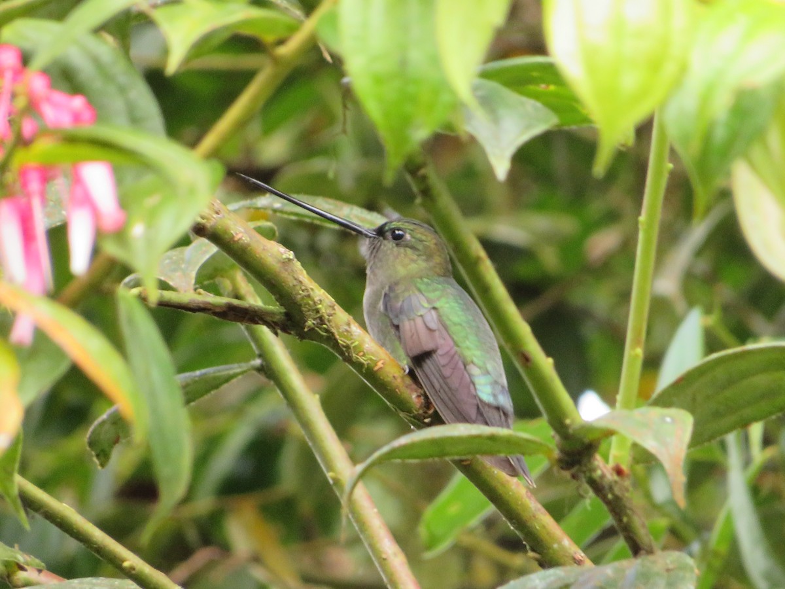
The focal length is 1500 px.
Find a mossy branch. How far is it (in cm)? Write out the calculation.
Pixel: (375, 368)
Endpoints: (209, 208), (589, 563)
Size in the image = √((589 − 209)² + (563 − 208)²) = 520 px
Actual size ≈ 11.5 cm
Depth = focal length × actual size / size in the image = 1500 × 11.5 / 520 = 33.2 cm
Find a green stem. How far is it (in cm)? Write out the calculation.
Pixel: (529, 355)
Endpoints: (413, 160), (642, 550)
Size in the image = √((642 − 413)² + (550 − 160)²) = 452 px
Actual size ≈ 10.0 cm
Depth = focal length × actual size / size in the image = 1500 × 10.0 / 452 = 33.2 cm
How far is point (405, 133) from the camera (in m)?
0.250
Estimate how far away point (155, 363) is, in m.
0.249
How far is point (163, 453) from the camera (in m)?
0.246
